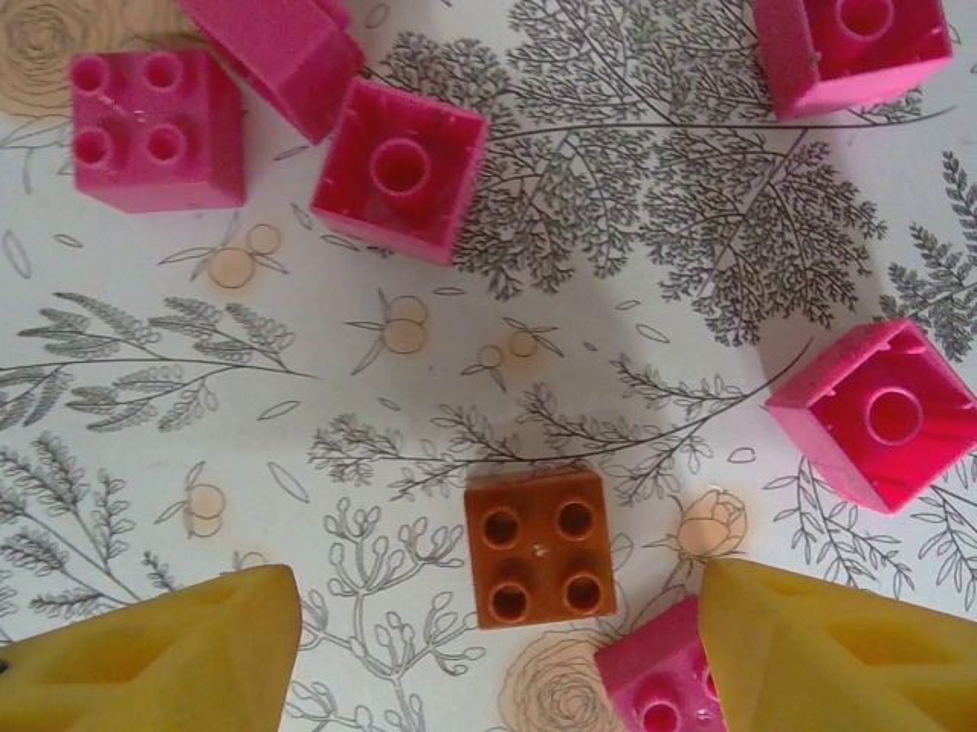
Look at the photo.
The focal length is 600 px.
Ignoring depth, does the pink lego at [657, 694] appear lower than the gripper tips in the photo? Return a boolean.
true
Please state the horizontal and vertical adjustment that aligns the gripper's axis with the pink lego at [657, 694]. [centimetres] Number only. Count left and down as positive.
[-3.5, 4.9]
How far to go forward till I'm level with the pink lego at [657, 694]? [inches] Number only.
0.7
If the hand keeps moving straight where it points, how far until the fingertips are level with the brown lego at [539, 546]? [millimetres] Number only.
33
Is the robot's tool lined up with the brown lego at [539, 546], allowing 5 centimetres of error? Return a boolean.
true
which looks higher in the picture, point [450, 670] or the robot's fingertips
the robot's fingertips
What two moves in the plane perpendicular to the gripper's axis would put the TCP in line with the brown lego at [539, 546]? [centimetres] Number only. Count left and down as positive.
[-0.9, 2.1]
